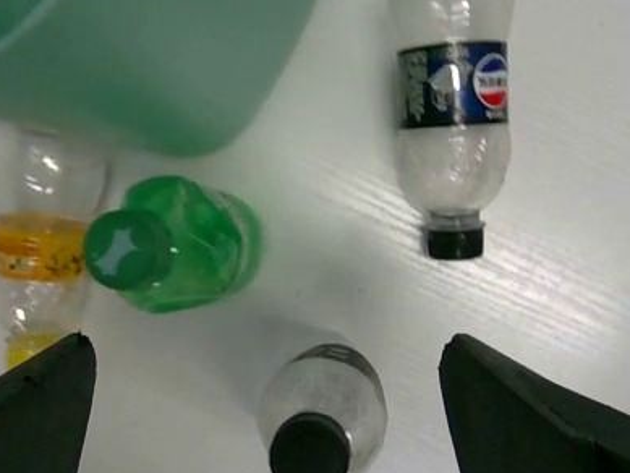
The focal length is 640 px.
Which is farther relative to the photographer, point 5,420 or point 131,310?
point 131,310

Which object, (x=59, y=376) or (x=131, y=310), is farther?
(x=131, y=310)

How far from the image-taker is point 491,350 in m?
0.13

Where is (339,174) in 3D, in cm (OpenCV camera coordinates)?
(1.4, -3.6, 37.5)

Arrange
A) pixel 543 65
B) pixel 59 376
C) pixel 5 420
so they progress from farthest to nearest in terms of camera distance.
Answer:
pixel 543 65 > pixel 59 376 > pixel 5 420

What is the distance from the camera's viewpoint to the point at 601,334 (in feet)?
1.20

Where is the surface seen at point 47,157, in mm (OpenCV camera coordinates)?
(-148, -44, 346)

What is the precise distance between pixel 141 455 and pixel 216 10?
284mm

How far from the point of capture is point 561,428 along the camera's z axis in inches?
3.52

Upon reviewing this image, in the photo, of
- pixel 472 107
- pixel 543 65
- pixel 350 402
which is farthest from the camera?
pixel 543 65

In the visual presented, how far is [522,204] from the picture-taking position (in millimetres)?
369

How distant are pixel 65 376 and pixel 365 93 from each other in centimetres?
28.5

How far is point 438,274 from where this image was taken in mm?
372

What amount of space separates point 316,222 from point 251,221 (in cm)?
4.2

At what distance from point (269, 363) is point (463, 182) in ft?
0.51

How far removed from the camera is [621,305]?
0.36 metres

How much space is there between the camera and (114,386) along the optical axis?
386mm

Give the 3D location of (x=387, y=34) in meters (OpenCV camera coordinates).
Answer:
(0.042, -0.116, 0.373)

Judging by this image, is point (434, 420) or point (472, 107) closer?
point (472, 107)

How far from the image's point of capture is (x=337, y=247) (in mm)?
376

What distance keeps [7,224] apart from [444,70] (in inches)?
9.63

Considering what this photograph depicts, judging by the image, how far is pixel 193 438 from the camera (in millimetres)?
383

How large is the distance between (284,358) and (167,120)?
0.588 ft
